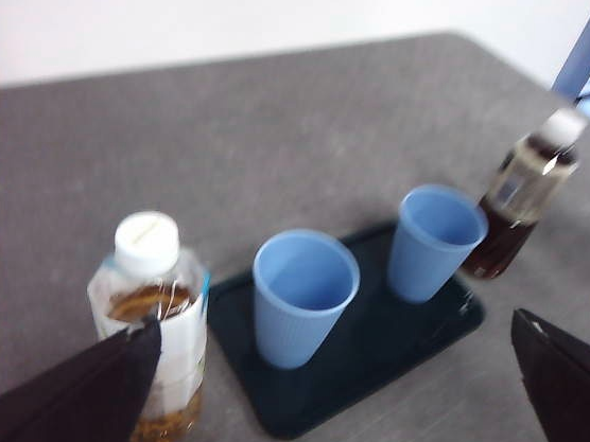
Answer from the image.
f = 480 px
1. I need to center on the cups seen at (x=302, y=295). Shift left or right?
left
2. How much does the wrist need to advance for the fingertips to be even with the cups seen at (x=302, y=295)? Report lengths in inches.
11 in
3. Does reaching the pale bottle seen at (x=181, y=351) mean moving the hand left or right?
left
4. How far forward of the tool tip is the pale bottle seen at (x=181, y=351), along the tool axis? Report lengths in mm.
128 mm
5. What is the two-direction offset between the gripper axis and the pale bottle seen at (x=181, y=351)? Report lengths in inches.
4 in to the left; 4 in down
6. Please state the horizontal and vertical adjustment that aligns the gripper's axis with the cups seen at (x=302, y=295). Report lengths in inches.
1 in to the left; 6 in down
